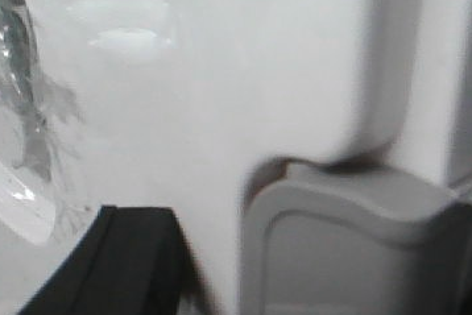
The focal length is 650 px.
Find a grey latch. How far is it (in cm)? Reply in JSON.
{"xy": [364, 256], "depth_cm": 7.9}
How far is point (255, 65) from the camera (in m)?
0.088
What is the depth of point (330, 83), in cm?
8.0
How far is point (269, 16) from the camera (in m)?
0.084
